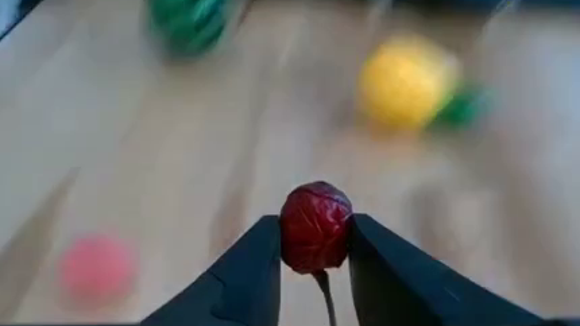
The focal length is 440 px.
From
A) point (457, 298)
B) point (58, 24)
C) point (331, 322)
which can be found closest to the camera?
point (457, 298)

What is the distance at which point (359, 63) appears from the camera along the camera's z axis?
329 millimetres

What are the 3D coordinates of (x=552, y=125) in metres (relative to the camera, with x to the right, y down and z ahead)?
(0.170, -0.024, 0.288)

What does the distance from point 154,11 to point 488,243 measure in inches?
9.81

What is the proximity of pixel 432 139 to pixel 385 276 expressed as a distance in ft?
0.696

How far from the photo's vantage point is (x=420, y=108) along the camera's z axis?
0.873ft

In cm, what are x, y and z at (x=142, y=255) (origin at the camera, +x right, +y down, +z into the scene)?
(-7.3, 4.5, 21.3)

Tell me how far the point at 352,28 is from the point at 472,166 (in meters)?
0.164

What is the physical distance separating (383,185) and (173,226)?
0.117 meters

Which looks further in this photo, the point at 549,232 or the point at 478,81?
the point at 478,81

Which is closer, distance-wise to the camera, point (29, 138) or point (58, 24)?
point (29, 138)

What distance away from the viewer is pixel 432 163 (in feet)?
0.857

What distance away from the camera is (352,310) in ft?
0.647

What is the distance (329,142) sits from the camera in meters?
0.271

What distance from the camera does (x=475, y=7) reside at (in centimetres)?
38.7

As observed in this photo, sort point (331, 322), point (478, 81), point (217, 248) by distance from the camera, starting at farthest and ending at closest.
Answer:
point (478, 81) → point (217, 248) → point (331, 322)

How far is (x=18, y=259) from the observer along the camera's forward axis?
208 millimetres

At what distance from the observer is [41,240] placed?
21.6cm

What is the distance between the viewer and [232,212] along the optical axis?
0.762 feet

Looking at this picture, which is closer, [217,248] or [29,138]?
[217,248]

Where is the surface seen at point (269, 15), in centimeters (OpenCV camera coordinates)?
(-1.8, -12.7, 37.4)

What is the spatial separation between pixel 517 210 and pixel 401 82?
0.095m

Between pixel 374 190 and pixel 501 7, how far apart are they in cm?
25.2
